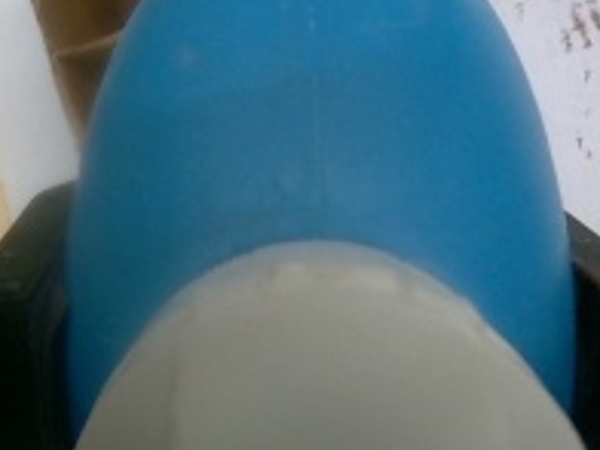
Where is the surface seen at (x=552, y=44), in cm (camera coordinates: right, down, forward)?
(16.6, -12.1, 45.7)

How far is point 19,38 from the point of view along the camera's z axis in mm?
474

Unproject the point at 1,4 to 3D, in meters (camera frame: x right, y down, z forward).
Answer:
(-0.226, -0.167, 0.471)

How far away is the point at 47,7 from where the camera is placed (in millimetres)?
317

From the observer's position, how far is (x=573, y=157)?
1.536 ft

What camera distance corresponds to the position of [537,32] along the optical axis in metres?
0.456

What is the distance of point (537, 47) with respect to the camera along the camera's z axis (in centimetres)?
45.8

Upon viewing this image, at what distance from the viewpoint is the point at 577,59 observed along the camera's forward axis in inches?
18.02

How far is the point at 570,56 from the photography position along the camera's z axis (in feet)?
1.501

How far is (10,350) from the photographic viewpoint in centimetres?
7.5

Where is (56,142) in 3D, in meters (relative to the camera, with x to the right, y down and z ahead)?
(-0.185, -0.063, 0.485)

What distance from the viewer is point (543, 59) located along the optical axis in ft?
1.505
